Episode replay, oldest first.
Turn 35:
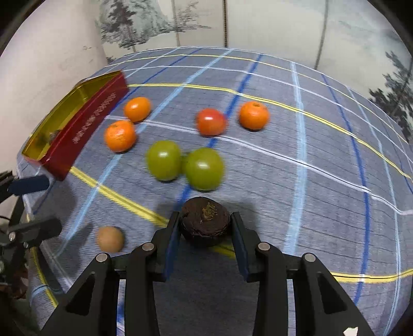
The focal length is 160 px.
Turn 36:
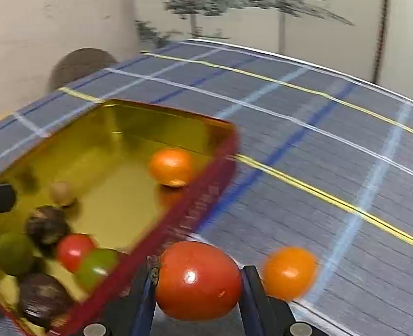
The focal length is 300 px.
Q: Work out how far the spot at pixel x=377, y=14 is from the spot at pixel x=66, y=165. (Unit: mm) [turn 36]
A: 852 mm.
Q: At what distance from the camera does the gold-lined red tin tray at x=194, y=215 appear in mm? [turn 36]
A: 226 mm.
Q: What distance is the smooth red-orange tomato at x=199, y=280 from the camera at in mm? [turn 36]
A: 97 mm.
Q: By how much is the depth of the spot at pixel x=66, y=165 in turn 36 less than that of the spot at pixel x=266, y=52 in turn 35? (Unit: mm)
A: 289 mm.
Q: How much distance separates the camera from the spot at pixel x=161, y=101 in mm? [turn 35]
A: 232 mm.
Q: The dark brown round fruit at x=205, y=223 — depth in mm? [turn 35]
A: 102 mm.
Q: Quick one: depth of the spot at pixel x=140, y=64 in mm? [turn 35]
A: 386 mm.
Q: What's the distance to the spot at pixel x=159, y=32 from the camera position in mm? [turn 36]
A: 1592 mm.
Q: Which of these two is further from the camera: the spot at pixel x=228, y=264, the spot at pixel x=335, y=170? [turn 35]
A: The spot at pixel x=335, y=170.
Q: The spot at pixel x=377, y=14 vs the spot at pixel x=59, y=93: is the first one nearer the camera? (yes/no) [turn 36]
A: No.
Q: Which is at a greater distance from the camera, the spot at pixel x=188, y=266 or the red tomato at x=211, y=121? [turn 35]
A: The red tomato at x=211, y=121.
